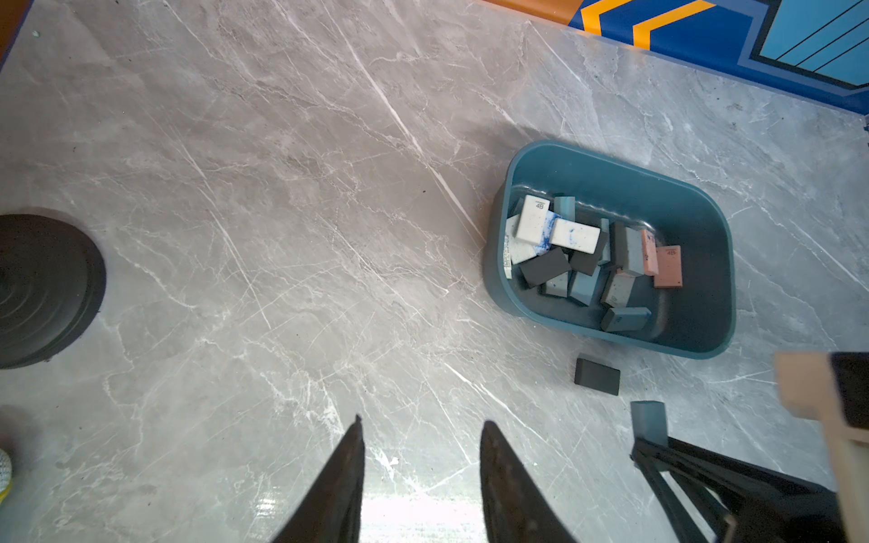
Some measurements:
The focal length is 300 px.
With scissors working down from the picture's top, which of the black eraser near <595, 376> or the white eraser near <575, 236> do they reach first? the white eraser
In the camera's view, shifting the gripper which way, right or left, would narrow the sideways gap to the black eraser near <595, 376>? right
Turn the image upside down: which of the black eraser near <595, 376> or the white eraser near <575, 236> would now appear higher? the black eraser
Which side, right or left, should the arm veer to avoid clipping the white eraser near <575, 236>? left
